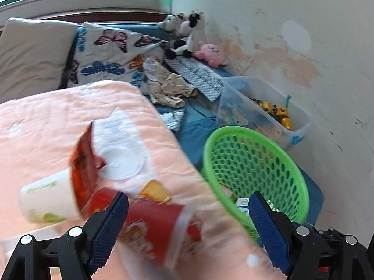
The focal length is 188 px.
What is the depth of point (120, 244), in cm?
20.9
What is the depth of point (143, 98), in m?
0.473
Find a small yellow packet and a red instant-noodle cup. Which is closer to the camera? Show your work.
Small yellow packet: pixel (154, 190), depth ≈ 26.4 cm
Red instant-noodle cup: pixel (156, 227), depth ≈ 17.0 cm
Comparison: 17.0 < 26.4
Closer to the camera: red instant-noodle cup
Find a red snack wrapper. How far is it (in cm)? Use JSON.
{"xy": [85, 169], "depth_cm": 20.2}
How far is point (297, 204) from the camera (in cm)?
35.8
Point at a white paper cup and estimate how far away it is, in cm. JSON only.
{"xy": [47, 203], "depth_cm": 16.9}
